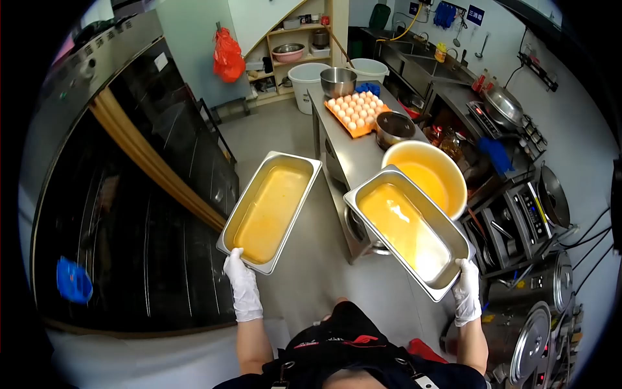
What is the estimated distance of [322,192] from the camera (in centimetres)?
152.0

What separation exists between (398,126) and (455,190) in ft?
1.21

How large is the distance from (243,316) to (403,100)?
243.6 centimetres

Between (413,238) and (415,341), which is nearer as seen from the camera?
(413,238)

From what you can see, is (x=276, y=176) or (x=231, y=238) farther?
(x=276, y=176)

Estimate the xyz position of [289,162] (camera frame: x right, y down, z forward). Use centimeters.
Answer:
(-10.0, -12.2, 56.5)

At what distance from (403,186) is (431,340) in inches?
54.61

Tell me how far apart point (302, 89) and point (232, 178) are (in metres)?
1.19

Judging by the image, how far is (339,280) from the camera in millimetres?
1281

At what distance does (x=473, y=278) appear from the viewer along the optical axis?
316 mm

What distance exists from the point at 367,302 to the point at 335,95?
4.237ft

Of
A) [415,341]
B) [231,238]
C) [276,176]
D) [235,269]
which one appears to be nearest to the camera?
[235,269]

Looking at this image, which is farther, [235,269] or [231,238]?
[231,238]

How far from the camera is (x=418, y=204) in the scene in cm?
47.4

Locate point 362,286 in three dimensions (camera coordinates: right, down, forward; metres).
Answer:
(0.255, 0.536, 1.213)

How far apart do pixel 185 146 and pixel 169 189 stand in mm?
1657

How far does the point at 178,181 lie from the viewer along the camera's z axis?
693 mm

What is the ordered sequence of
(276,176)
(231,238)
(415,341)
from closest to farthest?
1. (231,238)
2. (276,176)
3. (415,341)

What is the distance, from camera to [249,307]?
0.36 metres

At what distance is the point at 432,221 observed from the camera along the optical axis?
45.9 cm

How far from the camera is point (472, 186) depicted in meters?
1.37

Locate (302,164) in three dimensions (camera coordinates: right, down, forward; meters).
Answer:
(-0.062, -0.116, 0.562)

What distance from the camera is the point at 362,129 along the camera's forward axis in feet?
2.85
